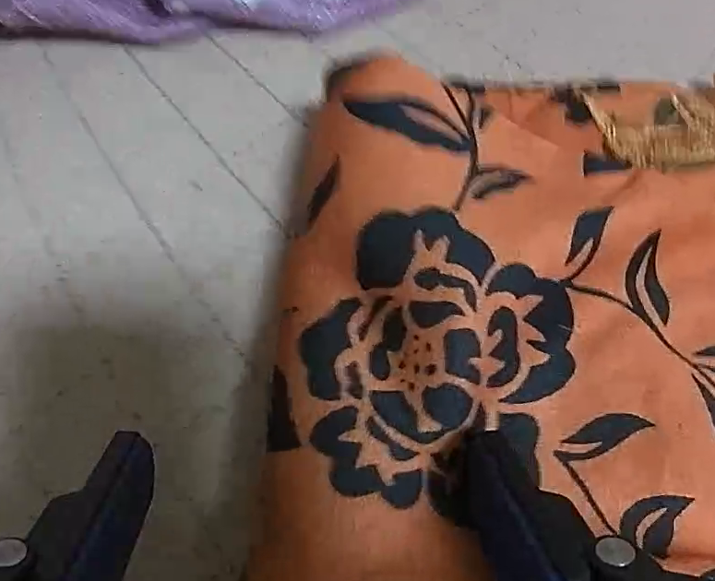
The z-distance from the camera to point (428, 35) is 241 millimeters.
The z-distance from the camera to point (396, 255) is 141 millimeters.
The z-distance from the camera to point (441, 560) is 101 millimeters.
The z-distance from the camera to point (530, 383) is 132 millimeters.
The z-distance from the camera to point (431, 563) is 101 millimeters.
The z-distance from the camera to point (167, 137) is 201 millimeters.
